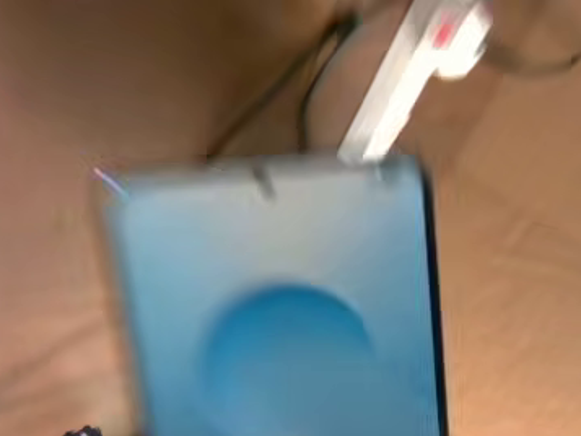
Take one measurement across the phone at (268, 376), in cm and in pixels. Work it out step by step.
True span ≈ 7.0 cm
Edges: (140, 385), (442, 365)
Apparent span = √((442 − 140)² + (385 − 365)²) = 303 px
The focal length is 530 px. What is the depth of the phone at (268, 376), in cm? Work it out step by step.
Depth = focal length × true span ÷ apparent span = 530 × 7.0 ÷ 303 = 12.2 cm
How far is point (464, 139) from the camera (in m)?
0.844
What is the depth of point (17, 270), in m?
0.245
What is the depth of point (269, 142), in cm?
36.6
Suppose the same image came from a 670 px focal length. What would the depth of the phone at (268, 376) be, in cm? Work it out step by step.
Depth = focal length × true span ÷ apparent span = 670 × 7.0 ÷ 303 = 15.5 cm
